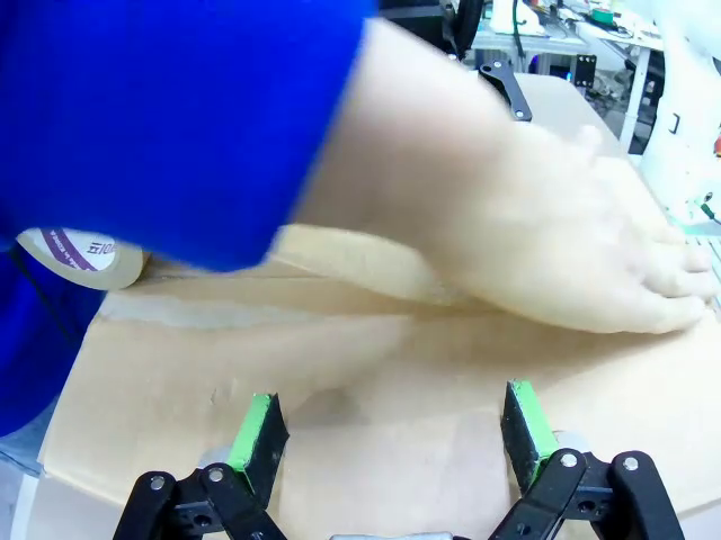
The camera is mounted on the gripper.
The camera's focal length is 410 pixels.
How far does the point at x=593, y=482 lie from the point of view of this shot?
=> Approx. 8.1 cm
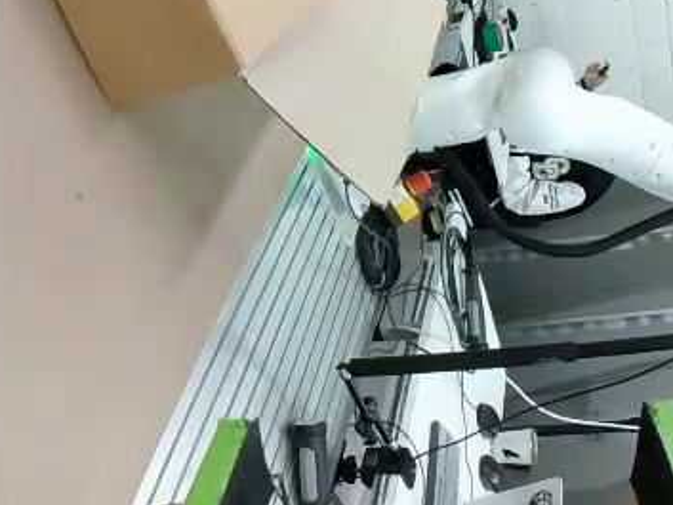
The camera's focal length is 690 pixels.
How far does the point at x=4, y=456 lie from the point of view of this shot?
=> Approx. 38.3 cm
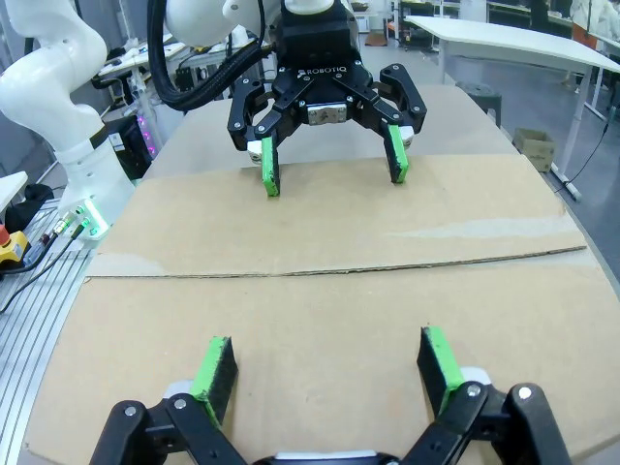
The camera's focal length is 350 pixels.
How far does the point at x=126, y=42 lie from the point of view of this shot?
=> Approx. 362.1 cm
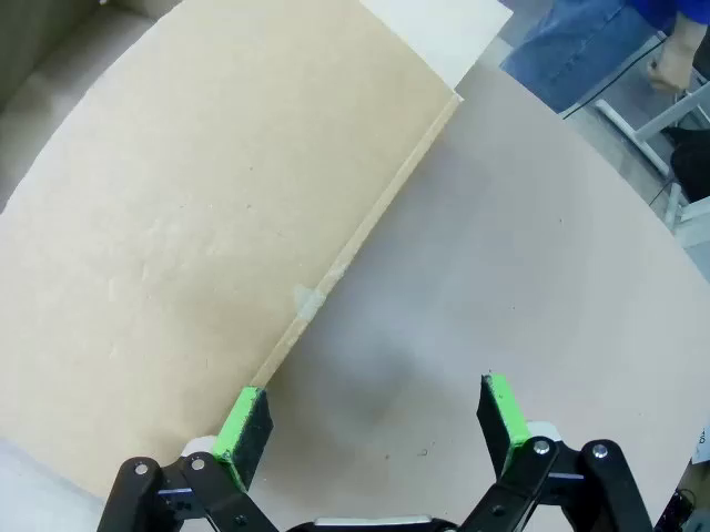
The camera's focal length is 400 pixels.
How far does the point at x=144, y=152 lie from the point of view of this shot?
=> Approx. 12.4 cm
